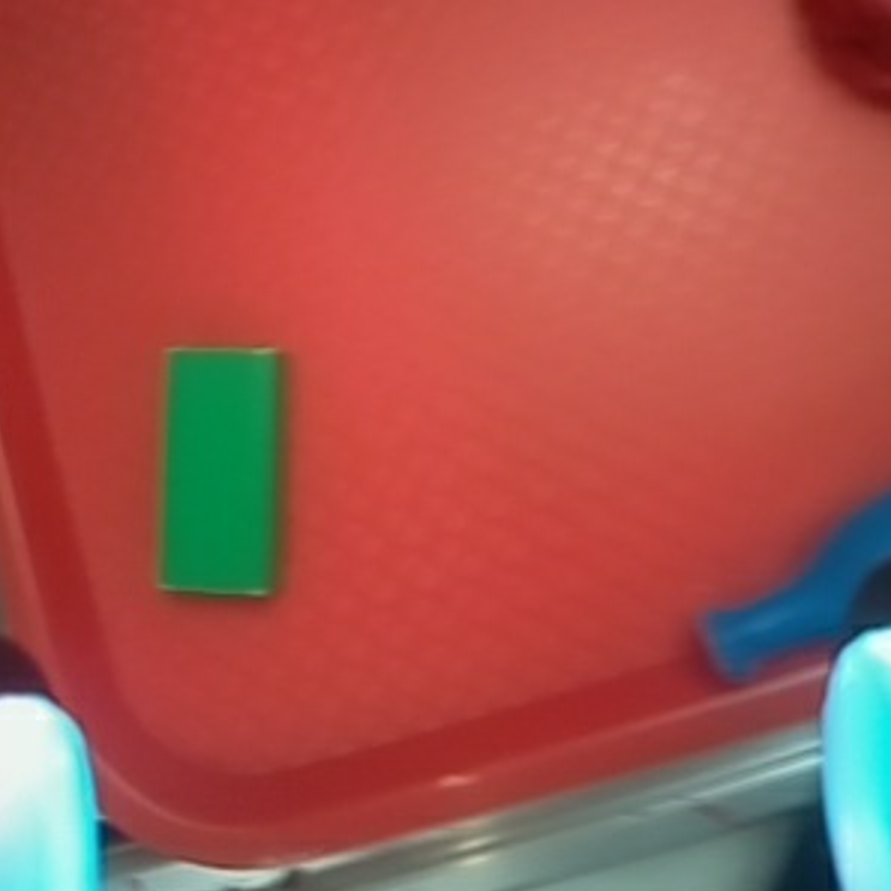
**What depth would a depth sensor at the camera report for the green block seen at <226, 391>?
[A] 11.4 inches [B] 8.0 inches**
A

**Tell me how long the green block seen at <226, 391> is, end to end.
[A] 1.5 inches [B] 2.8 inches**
B

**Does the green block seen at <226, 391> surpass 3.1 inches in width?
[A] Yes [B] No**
B

